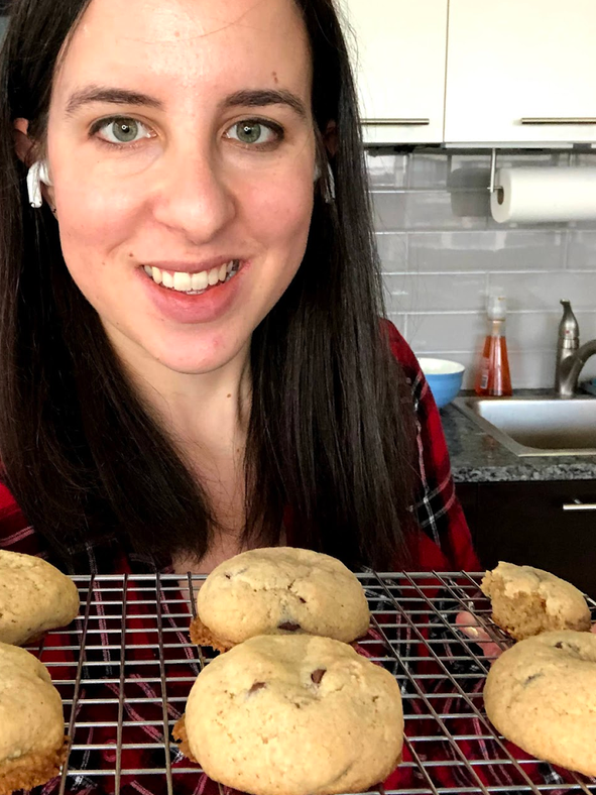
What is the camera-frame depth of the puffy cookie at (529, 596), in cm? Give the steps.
Edges: (485, 595), (584, 595)
Real size parallel to the image plane ≈ 9.3 cm
Size in the image = 584 − 485 = 99 px
Focal length ≈ 810 px
Depth = focal length × real size ÷ size in the image = 810 × 9.3 ÷ 99 = 76.1 cm
